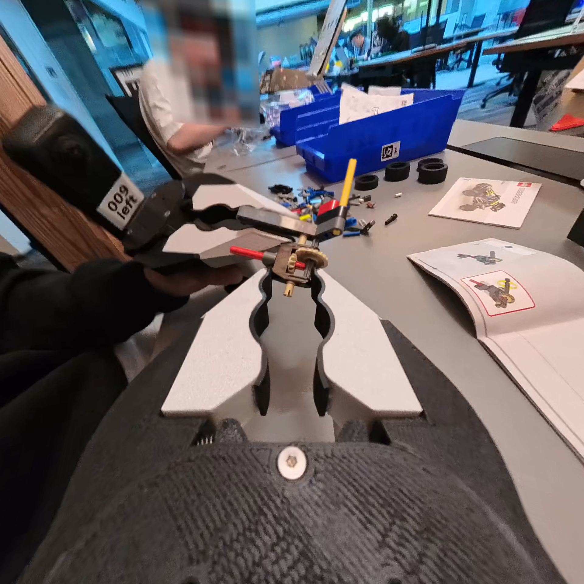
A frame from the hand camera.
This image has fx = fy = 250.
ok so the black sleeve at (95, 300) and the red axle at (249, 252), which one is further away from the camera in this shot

black sleeve

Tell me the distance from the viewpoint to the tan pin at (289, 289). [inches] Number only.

5.5

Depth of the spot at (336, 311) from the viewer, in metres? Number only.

0.097

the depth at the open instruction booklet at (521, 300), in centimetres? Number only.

20.3

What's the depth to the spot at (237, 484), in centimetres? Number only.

4.7

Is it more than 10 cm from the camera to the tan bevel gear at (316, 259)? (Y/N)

Y.

